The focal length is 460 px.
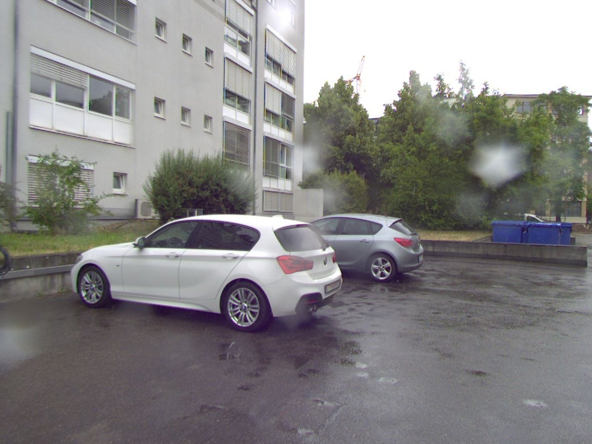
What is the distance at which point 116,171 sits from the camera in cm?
1640

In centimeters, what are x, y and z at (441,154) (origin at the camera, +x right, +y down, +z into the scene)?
(793, -352, 2459)

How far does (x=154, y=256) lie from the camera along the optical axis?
645 centimetres

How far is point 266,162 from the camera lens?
2703 cm

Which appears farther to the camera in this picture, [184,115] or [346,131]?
[346,131]

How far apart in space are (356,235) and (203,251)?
516 cm

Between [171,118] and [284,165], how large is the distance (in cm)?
1148

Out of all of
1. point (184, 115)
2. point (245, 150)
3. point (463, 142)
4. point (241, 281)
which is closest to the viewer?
point (241, 281)

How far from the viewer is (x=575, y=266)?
1262 centimetres

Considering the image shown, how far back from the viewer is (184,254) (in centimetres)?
623

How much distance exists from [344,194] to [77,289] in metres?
19.2

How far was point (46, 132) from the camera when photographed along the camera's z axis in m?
13.8

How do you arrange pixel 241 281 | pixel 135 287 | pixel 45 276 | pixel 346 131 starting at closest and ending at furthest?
pixel 241 281 → pixel 135 287 → pixel 45 276 → pixel 346 131

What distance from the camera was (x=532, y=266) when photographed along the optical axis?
13.1 meters

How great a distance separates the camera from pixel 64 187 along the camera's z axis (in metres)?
12.3

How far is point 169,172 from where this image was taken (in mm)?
13506

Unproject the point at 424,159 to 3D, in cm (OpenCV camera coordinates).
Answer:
(680, -319, 2397)

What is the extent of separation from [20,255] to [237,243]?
13.2ft

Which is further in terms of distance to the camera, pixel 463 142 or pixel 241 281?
pixel 463 142

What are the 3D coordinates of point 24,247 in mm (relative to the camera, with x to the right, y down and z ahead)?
(-5114, 459, 8746)

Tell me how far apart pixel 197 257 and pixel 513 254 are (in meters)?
11.2

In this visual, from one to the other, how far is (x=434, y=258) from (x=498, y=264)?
6.31 feet

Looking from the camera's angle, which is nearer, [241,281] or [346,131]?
[241,281]
